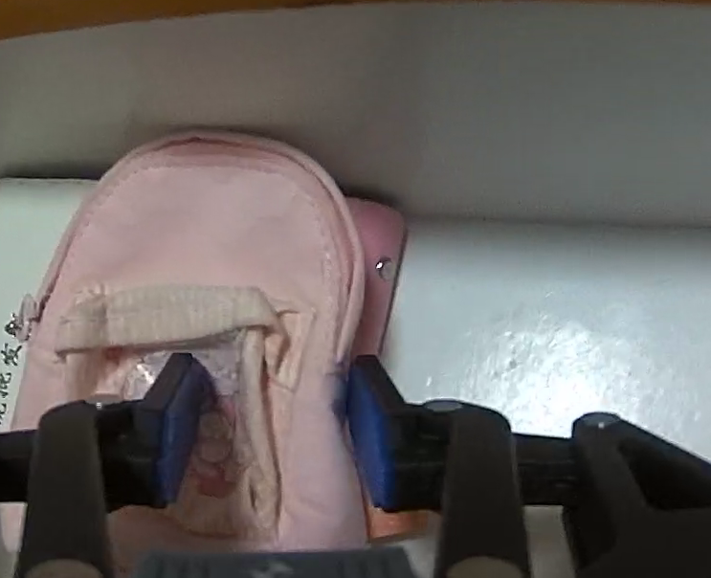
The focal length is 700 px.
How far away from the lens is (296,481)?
0.452 ft

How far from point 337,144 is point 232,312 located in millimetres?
51

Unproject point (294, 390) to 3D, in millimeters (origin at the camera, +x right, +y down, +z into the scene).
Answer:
(-12, 20, 143)

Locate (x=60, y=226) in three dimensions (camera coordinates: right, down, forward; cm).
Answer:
(-8.9, -1.8, 20.4)

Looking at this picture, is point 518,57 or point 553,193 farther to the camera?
point 553,193

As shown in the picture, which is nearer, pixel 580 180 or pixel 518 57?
pixel 518 57

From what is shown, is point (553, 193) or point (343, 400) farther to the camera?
point (553, 193)

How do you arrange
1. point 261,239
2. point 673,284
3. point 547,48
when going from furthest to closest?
1. point 673,284
2. point 261,239
3. point 547,48

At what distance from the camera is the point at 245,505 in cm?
13.7

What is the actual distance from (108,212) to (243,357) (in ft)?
0.197

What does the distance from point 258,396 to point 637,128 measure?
97 mm

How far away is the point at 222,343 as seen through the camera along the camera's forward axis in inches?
5.76

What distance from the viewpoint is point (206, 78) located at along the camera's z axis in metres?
0.152

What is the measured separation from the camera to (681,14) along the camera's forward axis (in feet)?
0.359

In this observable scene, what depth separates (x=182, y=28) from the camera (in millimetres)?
135

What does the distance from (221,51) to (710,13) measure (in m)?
0.096

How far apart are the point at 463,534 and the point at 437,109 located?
0.339 ft

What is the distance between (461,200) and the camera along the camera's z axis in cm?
19.0

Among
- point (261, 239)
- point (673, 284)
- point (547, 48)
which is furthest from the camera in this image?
point (673, 284)

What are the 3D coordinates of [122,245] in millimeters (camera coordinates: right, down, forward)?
(-55, -10, 165)

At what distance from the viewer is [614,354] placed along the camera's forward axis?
0.613 ft

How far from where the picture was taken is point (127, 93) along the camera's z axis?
6.33 inches

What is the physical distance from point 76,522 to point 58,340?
9.3cm
